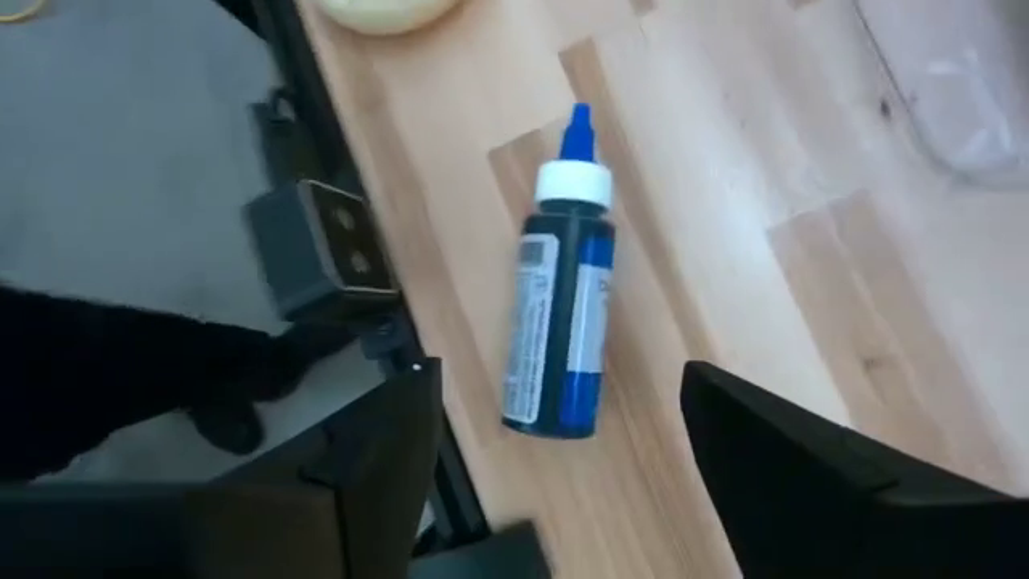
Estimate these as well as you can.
(1) How wide is the blue-capped bottle, for grasping purposes? Answer in centimetres. Roughly is fine.
Solution: around 3 centimeters
(2) Please estimate the real-world length of the blue-capped bottle, taking its longest visible dimension. Answer in centimetres. Roughly is fine.
Solution: around 12 centimeters
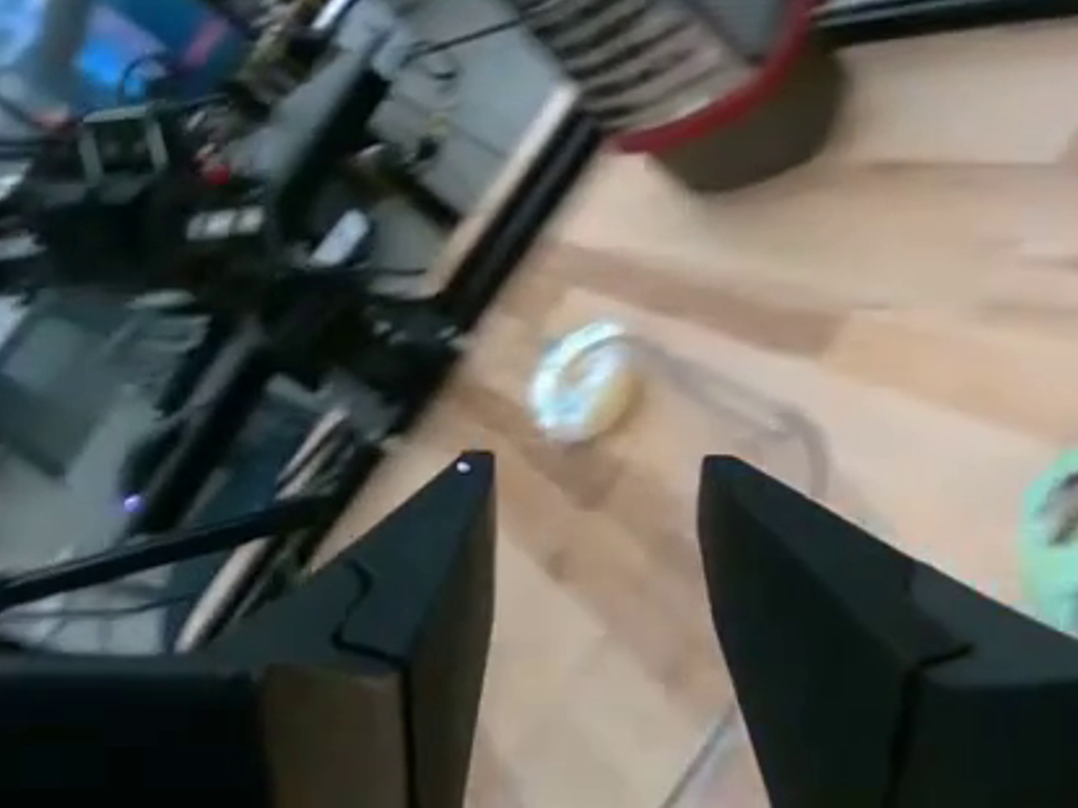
(3) How wide is the white-iced donut, for grasping purposes? Answer in centimetres. Roughly is fine.
Solution: around 8 centimeters
